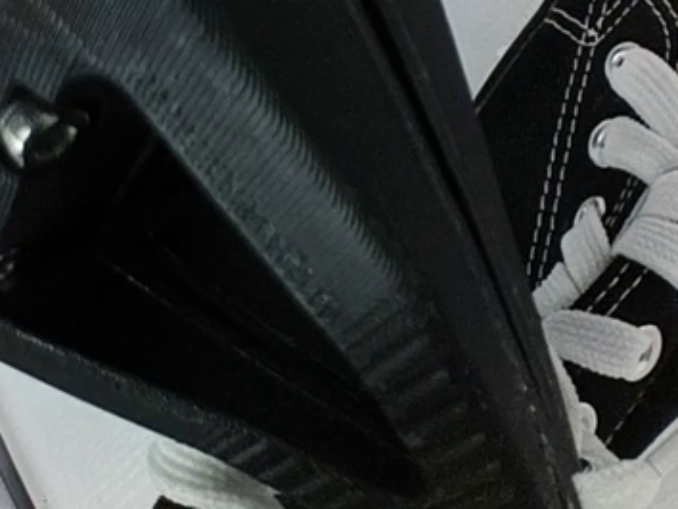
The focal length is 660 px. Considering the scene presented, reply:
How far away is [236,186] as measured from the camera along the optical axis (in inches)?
1.78

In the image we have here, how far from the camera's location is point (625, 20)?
12.3cm

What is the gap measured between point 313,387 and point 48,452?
0.634 feet

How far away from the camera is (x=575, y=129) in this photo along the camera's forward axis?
0.416 ft

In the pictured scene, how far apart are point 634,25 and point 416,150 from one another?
97 mm

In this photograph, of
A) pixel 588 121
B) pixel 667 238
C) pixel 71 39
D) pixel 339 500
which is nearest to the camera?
pixel 71 39

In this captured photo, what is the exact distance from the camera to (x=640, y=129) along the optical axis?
111 mm

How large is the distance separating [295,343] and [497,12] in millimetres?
139

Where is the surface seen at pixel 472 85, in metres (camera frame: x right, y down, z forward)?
(0.037, -0.046, 0.175)

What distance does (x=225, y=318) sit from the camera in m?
0.072

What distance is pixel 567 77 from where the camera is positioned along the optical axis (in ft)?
0.431

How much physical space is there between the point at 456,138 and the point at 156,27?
0.098 feet

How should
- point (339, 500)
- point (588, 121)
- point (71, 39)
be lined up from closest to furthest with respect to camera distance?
point (71, 39) < point (339, 500) < point (588, 121)

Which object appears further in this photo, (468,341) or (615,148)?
(615,148)

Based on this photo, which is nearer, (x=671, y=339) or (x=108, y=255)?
(x=108, y=255)

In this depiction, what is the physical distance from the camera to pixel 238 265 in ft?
0.237

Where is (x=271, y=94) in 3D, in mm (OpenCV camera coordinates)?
(-4, -10, 41)

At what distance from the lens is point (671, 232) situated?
0.325ft

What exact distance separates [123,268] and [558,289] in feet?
0.223

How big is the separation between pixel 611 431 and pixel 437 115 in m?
0.075

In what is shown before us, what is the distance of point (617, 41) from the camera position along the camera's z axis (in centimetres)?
12.4

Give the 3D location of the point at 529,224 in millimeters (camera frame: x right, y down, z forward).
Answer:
(38, -5, 129)
